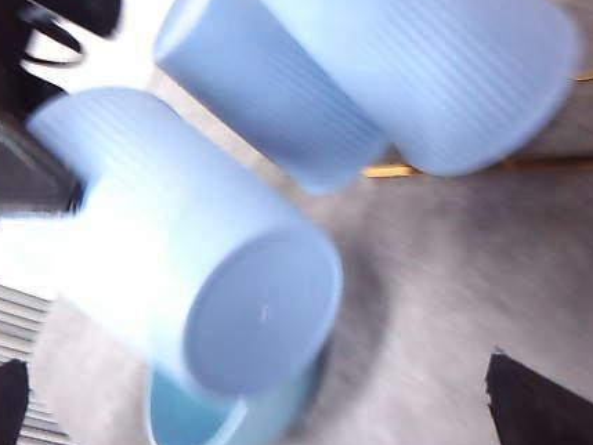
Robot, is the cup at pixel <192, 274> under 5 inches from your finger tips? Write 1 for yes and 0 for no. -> 1
